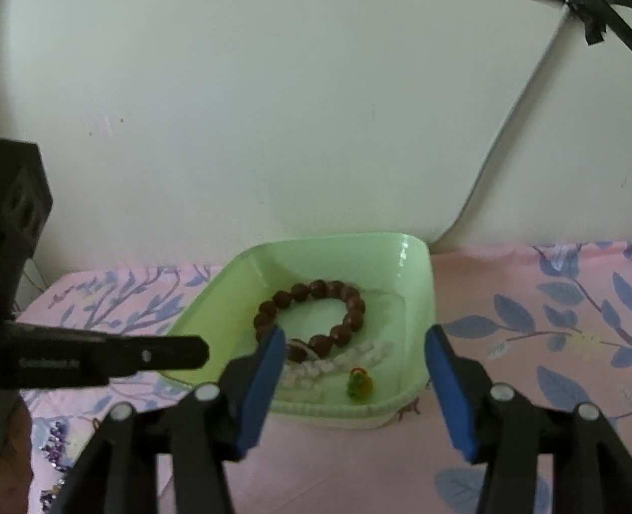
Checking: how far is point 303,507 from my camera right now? roughly 12.5 centimeters
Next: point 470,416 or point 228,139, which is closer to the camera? point 470,416
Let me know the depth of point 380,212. roughly 26.7 centimeters
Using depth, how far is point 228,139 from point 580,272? roughly 35.1 centimeters
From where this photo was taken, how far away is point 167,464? roughly 15.8 centimeters
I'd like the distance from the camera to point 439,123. roughly 20.8 centimeters
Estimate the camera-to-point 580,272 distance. roughly 20.6 centimeters
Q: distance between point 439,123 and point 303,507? roughly 27.0 centimeters
